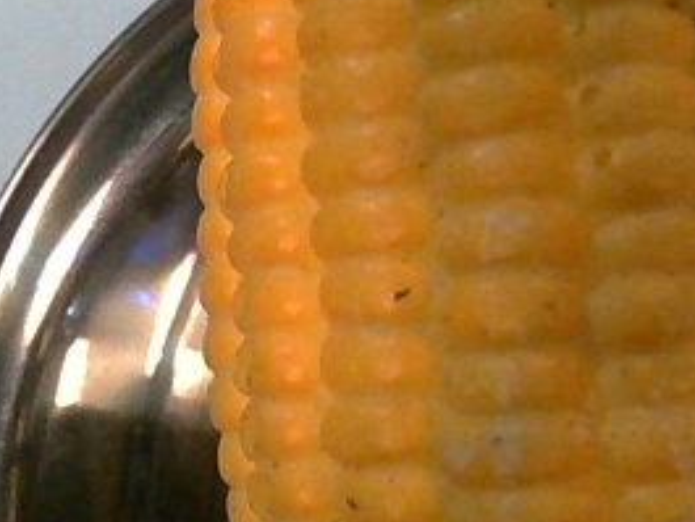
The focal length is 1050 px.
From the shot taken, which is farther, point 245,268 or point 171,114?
point 171,114

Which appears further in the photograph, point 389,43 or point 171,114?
point 171,114

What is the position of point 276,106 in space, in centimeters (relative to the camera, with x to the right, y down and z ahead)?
(-0.4, -1.0, 7.0)

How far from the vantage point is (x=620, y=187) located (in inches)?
2.41

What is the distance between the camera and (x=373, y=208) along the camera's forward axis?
66mm

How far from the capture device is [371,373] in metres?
0.065

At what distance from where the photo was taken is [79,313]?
24.0cm

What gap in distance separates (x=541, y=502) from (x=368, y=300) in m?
0.016

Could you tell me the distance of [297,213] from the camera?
2.71 inches

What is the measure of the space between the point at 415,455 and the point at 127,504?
19.7 cm

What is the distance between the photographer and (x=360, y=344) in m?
0.065

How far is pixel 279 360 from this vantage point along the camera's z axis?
68mm

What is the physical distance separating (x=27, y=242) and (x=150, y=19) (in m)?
0.057

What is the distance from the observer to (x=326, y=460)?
0.216 feet

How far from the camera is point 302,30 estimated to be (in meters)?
0.069

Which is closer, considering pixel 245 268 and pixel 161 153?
pixel 245 268

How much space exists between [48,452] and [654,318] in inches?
7.92

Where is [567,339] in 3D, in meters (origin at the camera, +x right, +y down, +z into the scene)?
(0.013, 0.005, 0.061)

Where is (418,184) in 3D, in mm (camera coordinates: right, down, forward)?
(4, -5, 65)

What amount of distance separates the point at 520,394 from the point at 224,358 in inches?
0.88
